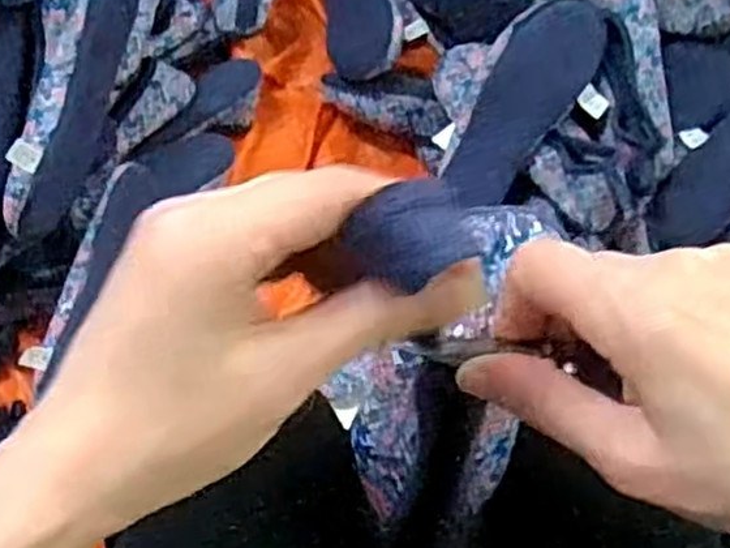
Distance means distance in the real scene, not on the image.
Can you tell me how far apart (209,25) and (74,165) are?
1.098ft

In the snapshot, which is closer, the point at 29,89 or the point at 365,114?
the point at 29,89

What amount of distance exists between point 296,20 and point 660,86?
44.5 cm

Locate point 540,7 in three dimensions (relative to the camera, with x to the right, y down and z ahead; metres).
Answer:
(0.183, -0.281, 0.973)

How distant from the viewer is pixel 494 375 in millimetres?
283

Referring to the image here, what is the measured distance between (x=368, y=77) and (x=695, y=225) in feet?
1.23

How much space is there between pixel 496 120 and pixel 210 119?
1.066 ft

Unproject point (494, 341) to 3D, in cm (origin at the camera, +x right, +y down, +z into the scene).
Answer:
(4.3, 2.3, 30.1)

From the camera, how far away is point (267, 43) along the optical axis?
3.669 ft

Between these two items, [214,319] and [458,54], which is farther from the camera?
[458,54]

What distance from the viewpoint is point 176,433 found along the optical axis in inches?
8.48

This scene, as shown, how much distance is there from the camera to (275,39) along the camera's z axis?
112.1 cm

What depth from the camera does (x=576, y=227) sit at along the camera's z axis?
3.140ft

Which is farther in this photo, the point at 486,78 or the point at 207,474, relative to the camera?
the point at 486,78

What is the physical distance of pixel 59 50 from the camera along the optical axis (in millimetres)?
783

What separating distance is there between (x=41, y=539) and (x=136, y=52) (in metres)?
0.76

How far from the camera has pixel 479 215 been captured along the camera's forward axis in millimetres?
336

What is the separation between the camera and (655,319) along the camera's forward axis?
241 millimetres

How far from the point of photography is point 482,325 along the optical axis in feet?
1.01

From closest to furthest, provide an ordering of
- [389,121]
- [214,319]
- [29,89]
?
[214,319]
[29,89]
[389,121]

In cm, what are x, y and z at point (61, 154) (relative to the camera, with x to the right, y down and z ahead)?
(-27.4, -10.8, 78.4)

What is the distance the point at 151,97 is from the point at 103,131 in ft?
0.38

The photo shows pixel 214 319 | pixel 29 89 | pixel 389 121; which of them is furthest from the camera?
pixel 389 121
